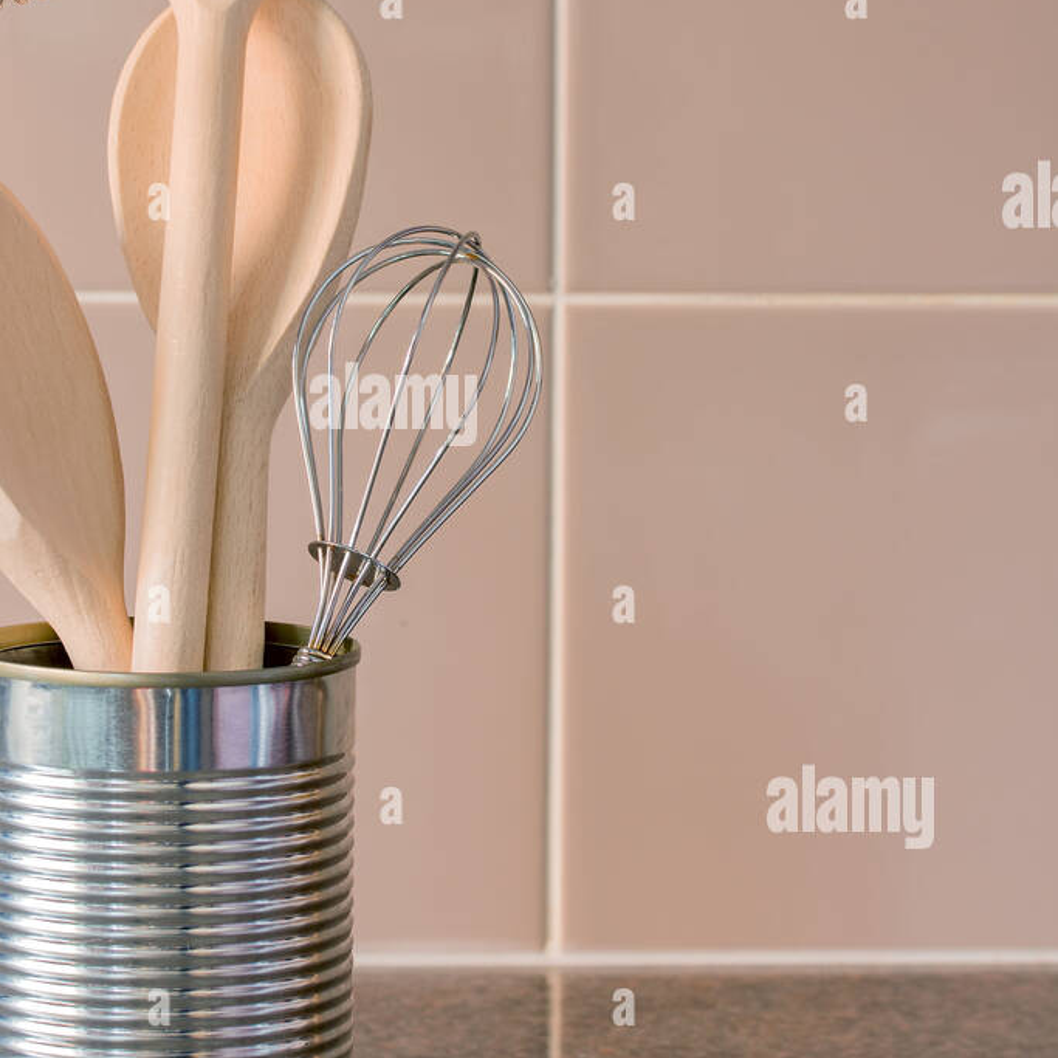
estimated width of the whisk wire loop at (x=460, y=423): 0.050 m
